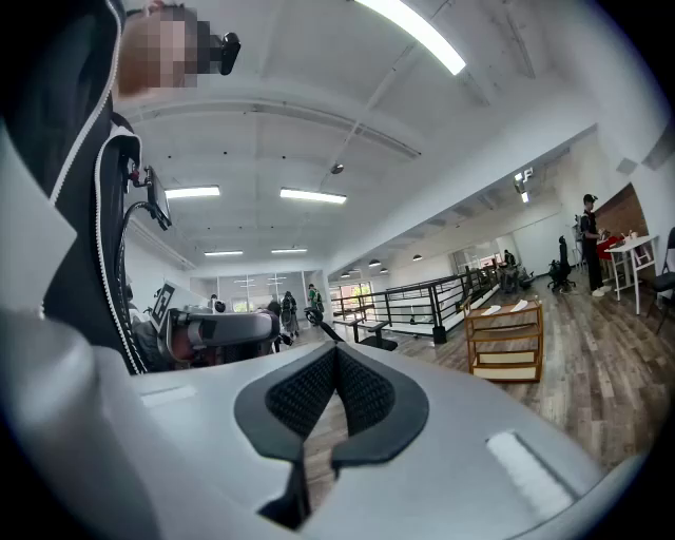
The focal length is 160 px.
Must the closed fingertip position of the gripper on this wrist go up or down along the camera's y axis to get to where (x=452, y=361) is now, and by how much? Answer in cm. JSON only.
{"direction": "down", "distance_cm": 117.7}

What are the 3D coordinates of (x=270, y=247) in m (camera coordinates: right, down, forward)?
(-2.600, -0.595, 5.843)

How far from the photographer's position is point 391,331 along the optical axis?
3.520 m

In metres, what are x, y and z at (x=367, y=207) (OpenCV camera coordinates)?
(0.823, -1.545, 4.248)

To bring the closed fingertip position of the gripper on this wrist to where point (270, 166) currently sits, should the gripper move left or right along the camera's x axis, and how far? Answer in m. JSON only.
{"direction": "left", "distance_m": 1.308}

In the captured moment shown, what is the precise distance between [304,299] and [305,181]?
427.6cm

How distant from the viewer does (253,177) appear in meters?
2.859

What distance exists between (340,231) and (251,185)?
3.450 meters

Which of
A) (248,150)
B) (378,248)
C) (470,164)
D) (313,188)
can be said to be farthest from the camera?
(378,248)

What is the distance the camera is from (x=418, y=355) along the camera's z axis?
201.4 centimetres

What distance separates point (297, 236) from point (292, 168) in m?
3.297

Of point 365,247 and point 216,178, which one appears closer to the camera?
point 216,178

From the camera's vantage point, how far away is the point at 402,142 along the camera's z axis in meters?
2.357

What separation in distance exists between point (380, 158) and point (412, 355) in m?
3.655

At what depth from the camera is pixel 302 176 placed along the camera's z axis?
3.150 meters

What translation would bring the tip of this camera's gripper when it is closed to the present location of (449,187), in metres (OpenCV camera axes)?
(1.873, -1.314, 2.079)

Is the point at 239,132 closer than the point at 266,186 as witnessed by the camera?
Yes

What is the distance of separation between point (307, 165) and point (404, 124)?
1.921 meters

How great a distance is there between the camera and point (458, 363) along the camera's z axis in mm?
1439

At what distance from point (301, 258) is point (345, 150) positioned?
434.1cm

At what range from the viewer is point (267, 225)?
487.8 centimetres

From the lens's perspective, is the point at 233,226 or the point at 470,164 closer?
the point at 470,164

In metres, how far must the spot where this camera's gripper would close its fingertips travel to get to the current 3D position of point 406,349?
2.923

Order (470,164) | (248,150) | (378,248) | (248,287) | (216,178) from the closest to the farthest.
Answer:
(470,164) < (248,150) < (216,178) < (378,248) < (248,287)

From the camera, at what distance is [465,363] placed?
1.373 metres

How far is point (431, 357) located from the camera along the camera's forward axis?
6.045 ft

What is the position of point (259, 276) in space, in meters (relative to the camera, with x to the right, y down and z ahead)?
(-2.898, 0.526, 5.549)
